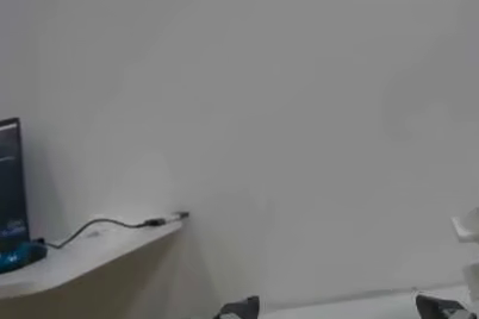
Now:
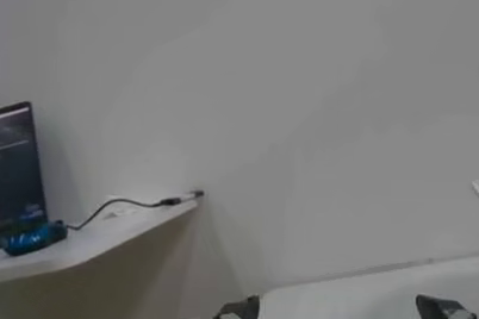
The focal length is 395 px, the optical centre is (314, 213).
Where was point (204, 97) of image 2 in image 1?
[193, 119]
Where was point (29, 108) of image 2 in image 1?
[17, 125]
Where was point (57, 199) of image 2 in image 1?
[40, 216]
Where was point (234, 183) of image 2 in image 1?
[220, 206]
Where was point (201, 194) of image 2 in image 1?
[187, 215]
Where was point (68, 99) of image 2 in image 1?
[57, 117]
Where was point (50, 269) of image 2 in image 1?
[25, 292]
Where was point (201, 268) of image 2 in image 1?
[184, 289]
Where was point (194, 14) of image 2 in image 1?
[186, 39]
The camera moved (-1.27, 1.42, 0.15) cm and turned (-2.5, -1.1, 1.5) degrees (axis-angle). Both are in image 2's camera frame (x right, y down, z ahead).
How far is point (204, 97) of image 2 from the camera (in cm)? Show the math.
Match in image 1: (193, 119)
Lens distortion: small
With the camera's turn undone = (193, 119) rotated by (2.5, 1.1, -1.5) degrees = (197, 104)
Shift in x = 197 - 204 = -7 px, too small to triangulate
Estimated depth ≈ 73.3 cm
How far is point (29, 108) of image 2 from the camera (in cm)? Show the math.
Match in image 1: (17, 125)
Lens distortion: small
With the camera's turn undone = (17, 125) rotated by (2.5, 1.1, -1.5) degrees = (23, 116)
Shift in y = 116 - 108 = 8 px, too small to triangulate
Estimated depth ≈ 76.1 cm
